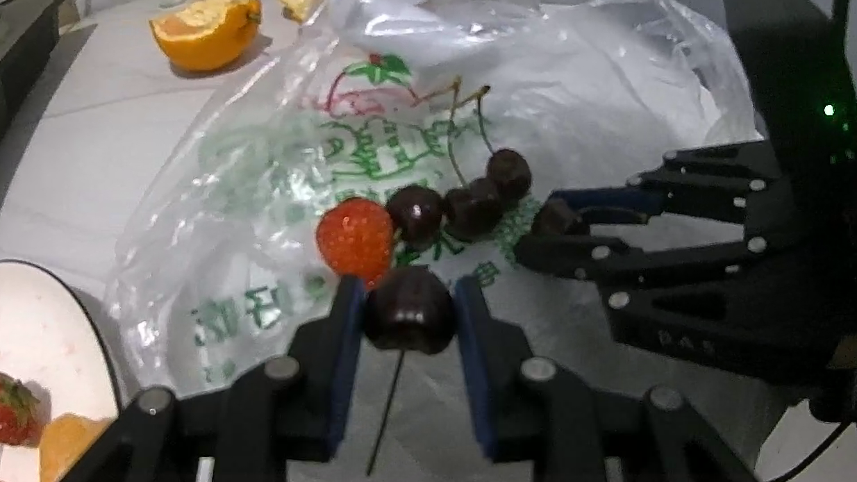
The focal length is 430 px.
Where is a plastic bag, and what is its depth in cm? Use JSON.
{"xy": [596, 87], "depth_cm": 22.0}
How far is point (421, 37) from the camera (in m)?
0.200
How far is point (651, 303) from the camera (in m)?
0.119
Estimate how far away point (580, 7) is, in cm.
19.8
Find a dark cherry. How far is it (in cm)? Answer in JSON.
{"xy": [410, 310], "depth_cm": 10.9}
